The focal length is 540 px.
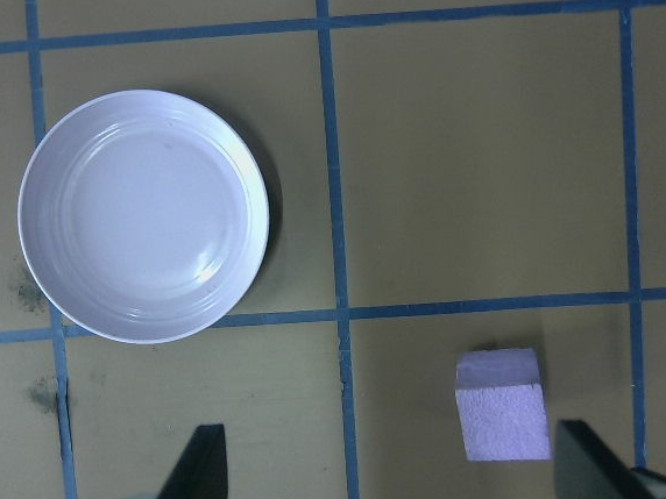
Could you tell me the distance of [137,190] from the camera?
1.459 feet

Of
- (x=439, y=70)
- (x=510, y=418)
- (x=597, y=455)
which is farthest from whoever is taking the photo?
(x=439, y=70)

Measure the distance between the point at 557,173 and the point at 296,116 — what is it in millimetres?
217

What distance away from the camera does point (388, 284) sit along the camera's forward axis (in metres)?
0.443

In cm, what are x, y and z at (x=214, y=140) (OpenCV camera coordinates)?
(-9.5, -8.8, 43.2)

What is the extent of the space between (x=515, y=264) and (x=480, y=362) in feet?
0.277

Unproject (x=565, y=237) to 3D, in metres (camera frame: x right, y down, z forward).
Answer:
(0.189, -0.009, 0.434)

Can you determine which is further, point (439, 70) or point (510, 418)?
point (439, 70)

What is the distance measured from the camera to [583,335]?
17.25 inches

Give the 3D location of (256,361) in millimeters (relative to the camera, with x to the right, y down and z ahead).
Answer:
(-63, 93, 453)

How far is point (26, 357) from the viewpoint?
1.515 feet

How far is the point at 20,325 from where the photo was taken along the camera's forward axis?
1.509 ft

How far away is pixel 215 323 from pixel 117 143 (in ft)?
0.550

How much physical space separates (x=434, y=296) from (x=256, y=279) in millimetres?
147

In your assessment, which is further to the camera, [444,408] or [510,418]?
[444,408]

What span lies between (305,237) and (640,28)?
12.54 inches

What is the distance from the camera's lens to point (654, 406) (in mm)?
439

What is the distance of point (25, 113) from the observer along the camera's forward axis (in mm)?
448

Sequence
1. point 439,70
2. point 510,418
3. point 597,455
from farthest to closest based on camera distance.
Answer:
1. point 439,70
2. point 510,418
3. point 597,455

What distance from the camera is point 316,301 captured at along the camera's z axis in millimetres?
447

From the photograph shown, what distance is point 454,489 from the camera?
0.452m

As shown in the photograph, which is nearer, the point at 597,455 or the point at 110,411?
the point at 597,455

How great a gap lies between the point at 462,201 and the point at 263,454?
0.268 m
